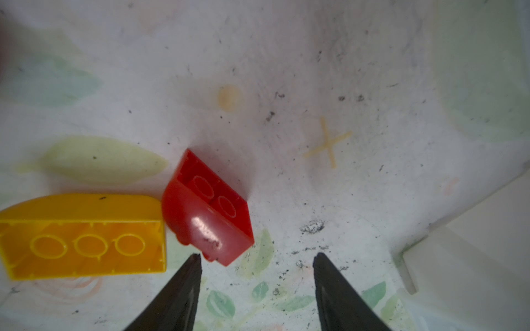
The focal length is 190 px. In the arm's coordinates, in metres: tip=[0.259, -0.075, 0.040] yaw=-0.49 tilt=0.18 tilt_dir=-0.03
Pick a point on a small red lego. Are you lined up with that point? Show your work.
Small red lego: pixel (206, 209)
Where the gripper would land: (251, 223)
Gap right in the picture ≈ -0.022 m
Gap up in the picture ≈ 0.036 m
Picture right, in the arm's axes = (cos(yaw), sin(yaw)) = (cos(-0.49), sin(-0.49)) = (0.882, -0.471)
Picture up, in the arm's axes = (-sin(yaw), cos(yaw)) = (0.471, 0.882)
Move = gap right × picture right + gap up × picture up = -0.022 × (0.882, -0.471) + 0.036 × (0.471, 0.882) = (-0.002, 0.042) m
New position = tip + move = (0.259, -0.075) + (-0.002, 0.042) = (0.257, -0.033) m
Distance to move = √((-0.002)² + 0.042²) = 0.042 m
Lined up (within 0.02 m)? 0.042 ≥ 0.02, so no
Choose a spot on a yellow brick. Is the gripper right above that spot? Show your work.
Yellow brick: pixel (83, 234)
Where the gripper would land: (251, 223)
Gap right in the picture ≈ -0.078 m
Gap up in the picture ≈ 0.023 m (measured in the arm's xy plane; from this camera angle, the point appears below the landing spot)
Picture right, in the arm's axes = (cos(yaw), sin(yaw)) = (cos(-0.49), sin(-0.49)) = (0.882, -0.471)
Picture up, in the arm's axes = (-sin(yaw), cos(yaw)) = (0.471, 0.882)
Move = gap right × picture right + gap up × picture up = -0.078 × (0.882, -0.471) + 0.023 × (0.471, 0.882) = (-0.058, 0.057) m
New position = tip + move = (0.259, -0.075) + (-0.058, 0.057) = (0.201, -0.018) m
Distance to move = √((-0.058)² + 0.057²) = 0.081 m
Lined up (within 0.02 m)? 0.081 ≥ 0.02, so no
